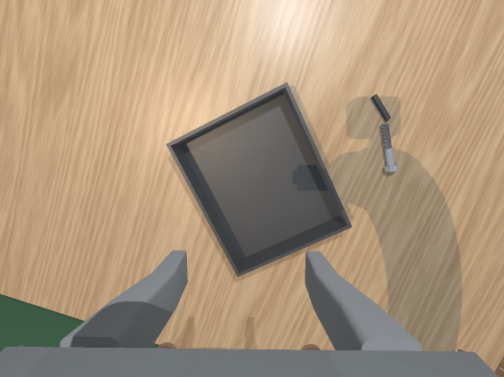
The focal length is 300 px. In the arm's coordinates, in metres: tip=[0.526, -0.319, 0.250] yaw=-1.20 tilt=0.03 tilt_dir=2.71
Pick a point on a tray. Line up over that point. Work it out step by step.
Tray: at (260, 180)
Where the gripper would land: (256, 171)
Gap right in the image ≈ 0.007 m
Gap up in the image ≈ -0.013 m
Image right, in the arm's axes = (cos(yaw), sin(yaw)) = (cos(-1.20), sin(-1.20)) = (0.362, -0.932)
Image up, in the arm's axes = (-sin(yaw), cos(yaw)) = (0.932, 0.362)
Move = gap right · image right + gap up · image up = 0.007 · (0.362, -0.932) + (-0.013) · (0.932, 0.362) = (-0.010, -0.011) m
Target = tip + move = (0.526, -0.319) + (-0.010, -0.011) = (0.516, -0.330) m
Distance to move = √((-0.010)² + (-0.011)²) = 0.015 m
Lined up to begin with (within 0.02 m)? 0.015 < 0.02, so yes
